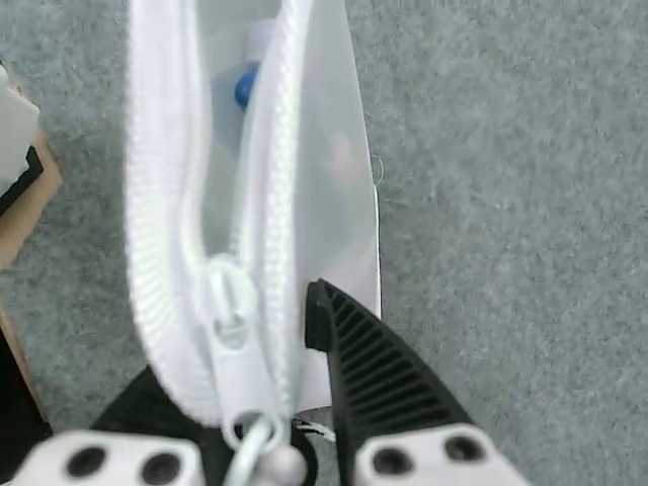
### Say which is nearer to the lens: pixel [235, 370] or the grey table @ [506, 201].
pixel [235, 370]

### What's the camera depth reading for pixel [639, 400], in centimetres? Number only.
33.9

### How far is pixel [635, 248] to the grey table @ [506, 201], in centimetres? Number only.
11.1

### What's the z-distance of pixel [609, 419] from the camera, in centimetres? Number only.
33.4

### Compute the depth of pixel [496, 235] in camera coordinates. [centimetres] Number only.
31.0

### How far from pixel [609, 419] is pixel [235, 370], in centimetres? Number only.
35.1

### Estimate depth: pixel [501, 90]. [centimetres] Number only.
30.9

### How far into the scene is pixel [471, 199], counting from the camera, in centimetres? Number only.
30.5

